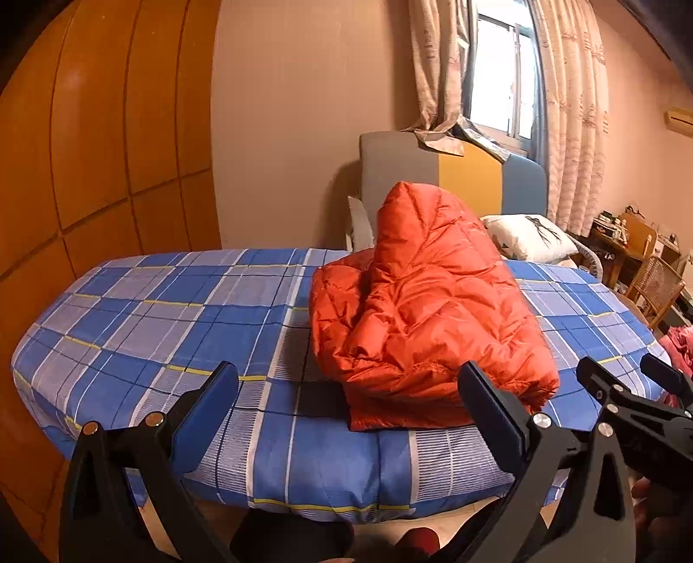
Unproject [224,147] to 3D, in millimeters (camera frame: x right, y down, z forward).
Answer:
(-782, -954, 1443)

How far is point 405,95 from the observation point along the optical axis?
4.369ft

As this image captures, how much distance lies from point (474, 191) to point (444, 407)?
147.8cm

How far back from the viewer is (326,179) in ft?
5.275

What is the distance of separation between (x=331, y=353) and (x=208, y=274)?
1.520 feet

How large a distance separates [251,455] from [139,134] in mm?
1272

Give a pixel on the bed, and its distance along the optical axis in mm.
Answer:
[173, 312], 461 mm

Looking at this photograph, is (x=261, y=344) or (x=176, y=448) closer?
(x=176, y=448)

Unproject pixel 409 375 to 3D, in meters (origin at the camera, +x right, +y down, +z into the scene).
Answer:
(0.063, 0.081, 0.246)

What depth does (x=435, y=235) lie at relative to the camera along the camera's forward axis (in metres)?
0.402

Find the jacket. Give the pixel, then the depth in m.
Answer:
[425, 312], 0.302 m

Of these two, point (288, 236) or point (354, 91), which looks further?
point (288, 236)

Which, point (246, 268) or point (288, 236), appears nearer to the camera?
point (246, 268)

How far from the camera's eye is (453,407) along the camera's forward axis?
0.890 feet

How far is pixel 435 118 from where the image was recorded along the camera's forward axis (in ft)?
4.319

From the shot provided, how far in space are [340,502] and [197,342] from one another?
328 millimetres

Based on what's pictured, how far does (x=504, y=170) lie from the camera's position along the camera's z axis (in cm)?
131.4

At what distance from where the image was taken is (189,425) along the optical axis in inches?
2.76

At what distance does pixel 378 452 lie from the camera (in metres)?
0.274
